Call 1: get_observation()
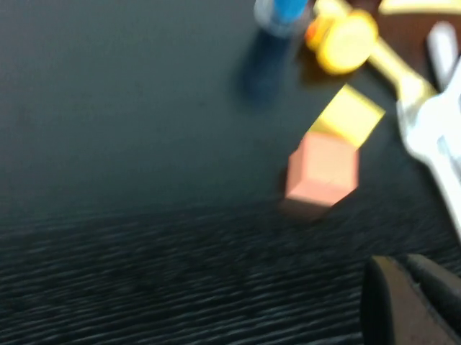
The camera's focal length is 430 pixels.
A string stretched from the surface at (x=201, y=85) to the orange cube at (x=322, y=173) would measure 117 mm.
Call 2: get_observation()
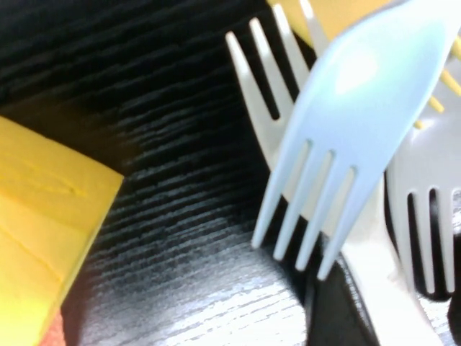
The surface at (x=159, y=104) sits 95 mm from the camera.
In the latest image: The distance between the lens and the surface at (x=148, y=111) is 96 mm.
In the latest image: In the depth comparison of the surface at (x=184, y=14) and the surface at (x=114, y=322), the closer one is the surface at (x=184, y=14).
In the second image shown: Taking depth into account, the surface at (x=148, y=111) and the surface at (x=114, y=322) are 57 mm apart.
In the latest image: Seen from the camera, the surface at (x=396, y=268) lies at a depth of 110 mm.
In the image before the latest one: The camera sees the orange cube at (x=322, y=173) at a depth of 283 mm.
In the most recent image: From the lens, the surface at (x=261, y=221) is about 106 mm away.
